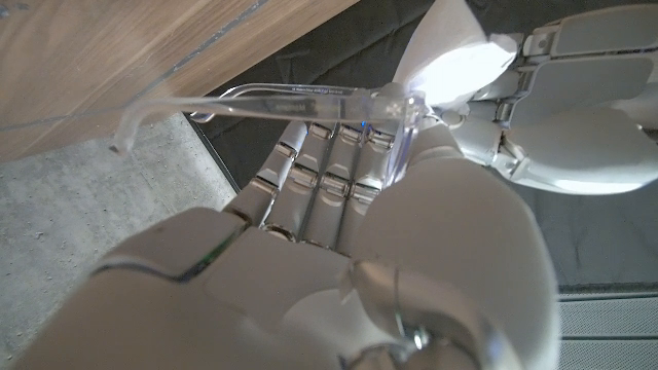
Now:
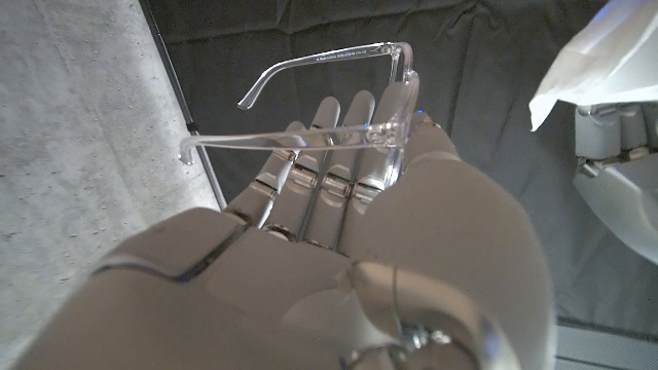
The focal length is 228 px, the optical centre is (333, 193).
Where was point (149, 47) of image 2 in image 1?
[199, 147]
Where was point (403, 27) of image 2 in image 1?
[392, 46]
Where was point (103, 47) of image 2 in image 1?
[169, 161]
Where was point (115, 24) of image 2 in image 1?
[174, 140]
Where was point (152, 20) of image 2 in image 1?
[197, 126]
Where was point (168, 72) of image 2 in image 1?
[215, 160]
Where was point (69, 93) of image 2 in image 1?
[154, 203]
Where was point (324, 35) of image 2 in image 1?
[326, 82]
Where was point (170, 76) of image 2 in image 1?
[217, 163]
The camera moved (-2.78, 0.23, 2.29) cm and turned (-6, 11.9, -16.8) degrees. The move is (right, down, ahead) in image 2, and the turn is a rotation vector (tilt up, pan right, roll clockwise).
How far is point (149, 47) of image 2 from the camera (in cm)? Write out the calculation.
Same point in image 1: (199, 147)
Lens distortion: small, but non-square pixels can throw off triangulation
Depth ≈ 63.7 cm
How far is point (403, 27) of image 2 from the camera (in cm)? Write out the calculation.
Same point in image 1: (392, 46)
Lens distortion: small, but non-square pixels can throw off triangulation
Depth ≈ 47.5 cm
